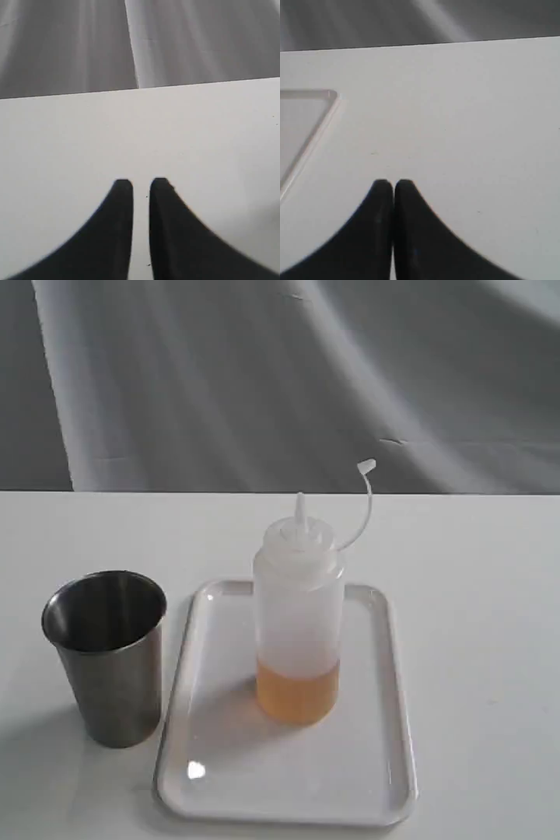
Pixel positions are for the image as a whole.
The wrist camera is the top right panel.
From the viewpoint of this photo, the tray at pixel (296, 128) is 18.2in away.
Pixel (385, 90) appears at a camera distance of 21.2in.
The photo places pixel (311, 219) at a depth of 13.1in.
Pixel (304, 114) is at a depth of 19.3in.
